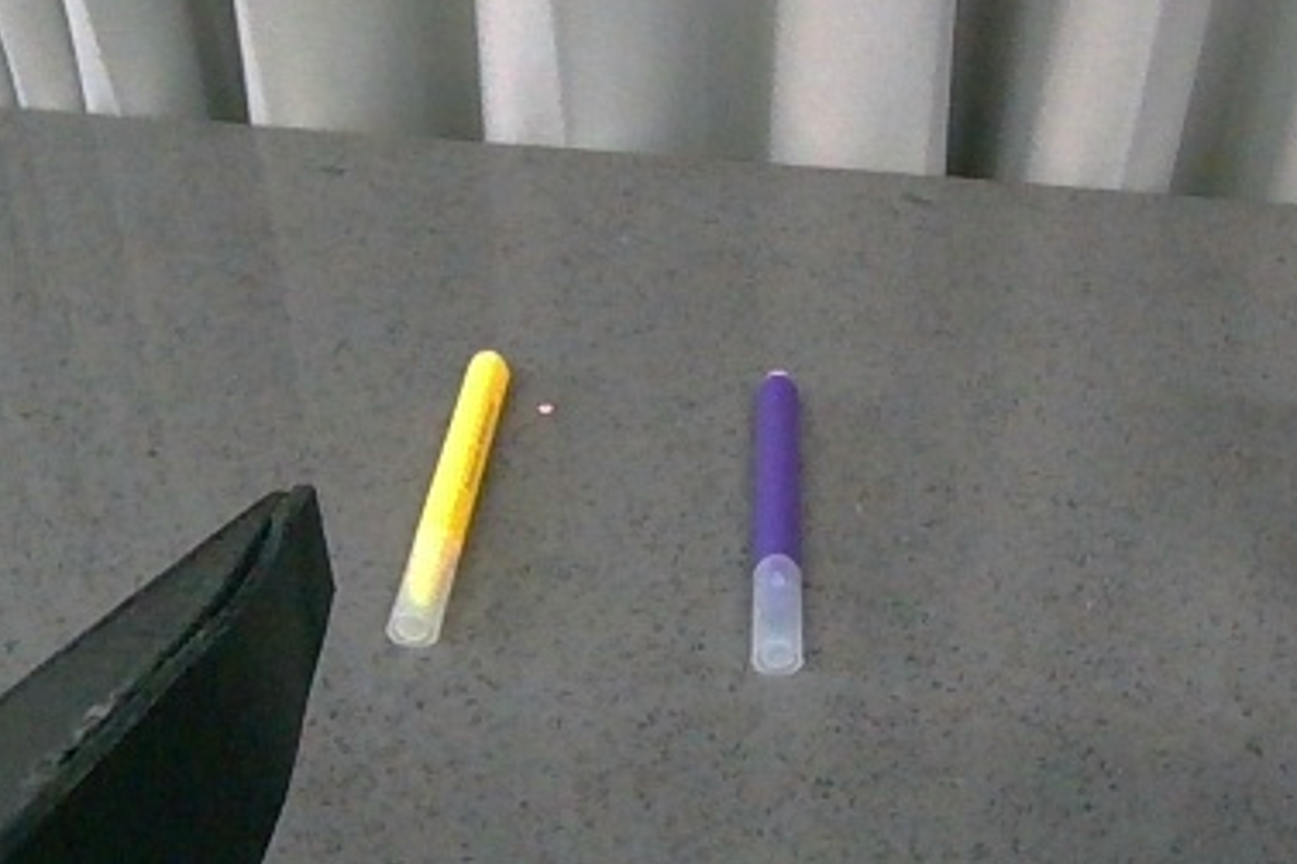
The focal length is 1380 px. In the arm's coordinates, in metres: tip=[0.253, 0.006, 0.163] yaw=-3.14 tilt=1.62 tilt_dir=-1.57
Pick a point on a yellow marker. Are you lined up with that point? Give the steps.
Yellow marker: at (452, 497)
Going straight down, the gripper lands: below the picture
Gap right in the picture ≈ -0.099 m
Gap up in the picture ≈ 0.284 m
Picture right, in the arm's axes = (cos(yaw), sin(yaw)) = (cos(-3.14), sin(-3.14)) = (-1.000, -0.002)
Picture up, in the arm's axes = (-sin(yaw), cos(yaw)) = (0.002, -1.000)
Move = gap right × picture right + gap up × picture up = -0.099 × (-1.000, -0.002) + 0.284 × (0.002, -1.000) = (0.100, -0.284) m
Goal = tip + move = (0.253, 0.006) + (0.100, -0.284) = (0.353, -0.278) m
Length of the move = √(0.100² + (-0.284)²) = 0.301 m
Lined up (within 0.02 m)? 0.301 ≥ 0.02, so no
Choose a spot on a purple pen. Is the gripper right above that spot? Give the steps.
Purple pen: at (775, 514)
Going straight down, the gripper lands: below the picture
Gap right in the picture ≈ 0.007 m
Gap up in the picture ≈ 0.282 m
Picture right, in the arm's axes = (cos(yaw), sin(yaw)) = (cos(-3.14), sin(-3.14)) = (-1.000, -0.002)
Picture up, in the arm's axes = (-sin(yaw), cos(yaw)) = (0.002, -1.000)
Move = gap right × picture right + gap up × picture up = 0.007 × (-1.000, -0.002) + 0.282 × (0.002, -1.000) = (-0.006, -0.282) m
Goal = tip + move = (0.253, 0.006) + (-0.006, -0.282) = (0.247, -0.276) m
Length of the move = √((-0.006)² + (-0.282)²) = 0.282 m
Lined up (within 0.02 m)? 0.282 ≥ 0.02, so no
